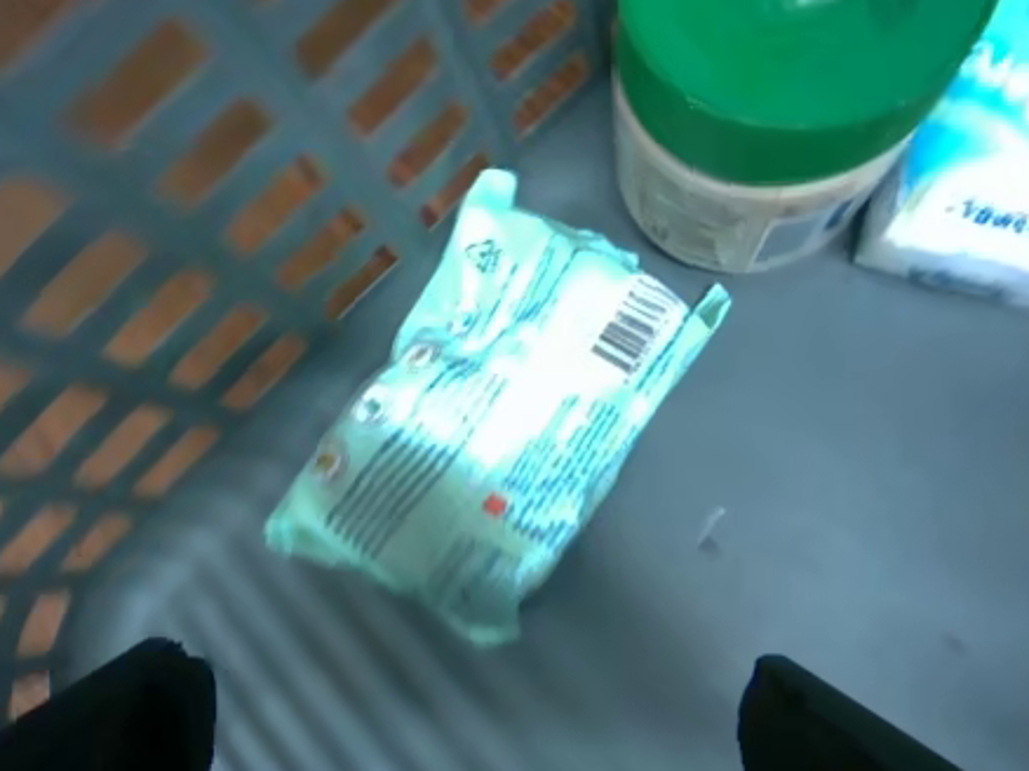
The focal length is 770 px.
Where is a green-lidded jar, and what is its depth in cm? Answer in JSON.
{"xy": [785, 111], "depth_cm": 13.9}
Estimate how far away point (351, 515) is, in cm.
19.7
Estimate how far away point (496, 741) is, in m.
0.21
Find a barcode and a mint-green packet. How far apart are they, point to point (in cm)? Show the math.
Barcode: pixel (630, 337), depth ~ 19.9 cm
Mint-green packet: pixel (503, 428), depth ~ 19.8 cm
Offset in the image plane ~ 4.1 cm
Depth offset = 19.9 - 19.8 = 0.1 cm
Distance = sqrt(offset in the image plane**2 + depth offset**2) = sqrt(4.1**2 + 0.1**2) = 4.1 cm
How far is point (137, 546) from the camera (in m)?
0.23
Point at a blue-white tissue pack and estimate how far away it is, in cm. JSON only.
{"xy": [1020, 168], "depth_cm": 17.8}
